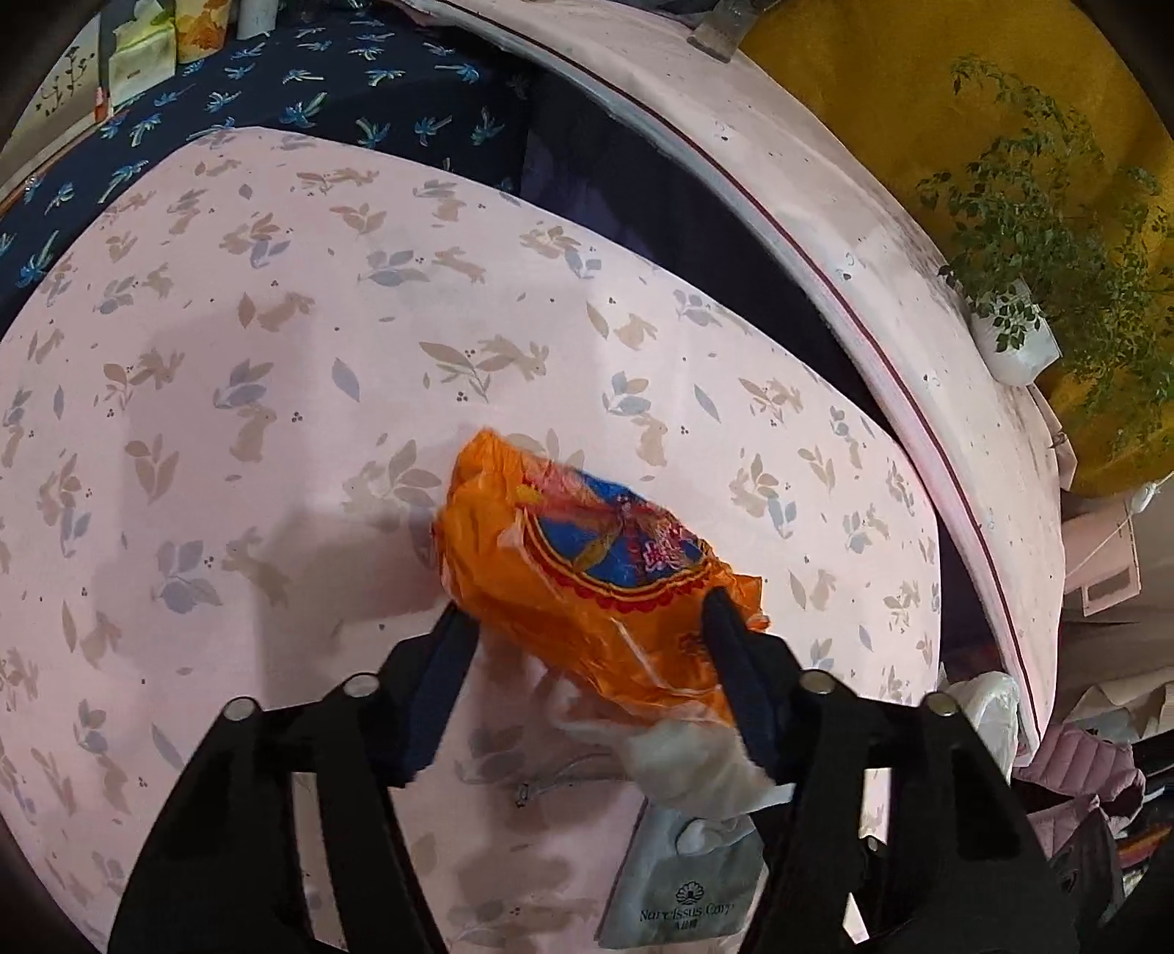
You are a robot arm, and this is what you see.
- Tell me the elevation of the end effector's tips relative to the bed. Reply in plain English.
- The fingertips are 2.9 cm off the bed.
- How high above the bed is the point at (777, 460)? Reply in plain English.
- Measured up from the bed, the point at (777, 460) is at 0.0 cm.
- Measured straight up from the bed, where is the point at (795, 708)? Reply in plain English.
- Measured up from the bed, the point at (795, 708) is at 9.6 cm.
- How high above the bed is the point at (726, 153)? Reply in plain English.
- Measured up from the bed, the point at (726, 153) is at 4.1 cm.
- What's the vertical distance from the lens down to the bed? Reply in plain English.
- The camera is 15.3 cm above the bed.
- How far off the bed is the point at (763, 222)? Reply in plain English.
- Relative to the bed, the height of the point at (763, 222) is 2.4 cm.
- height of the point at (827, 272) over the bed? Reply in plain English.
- Measured up from the bed, the point at (827, 272) is at 3.2 cm.
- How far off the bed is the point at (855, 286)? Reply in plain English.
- The point at (855, 286) is 4.0 cm above the bed.
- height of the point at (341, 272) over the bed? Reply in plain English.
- Relative to the bed, the height of the point at (341, 272) is 0.0 cm.
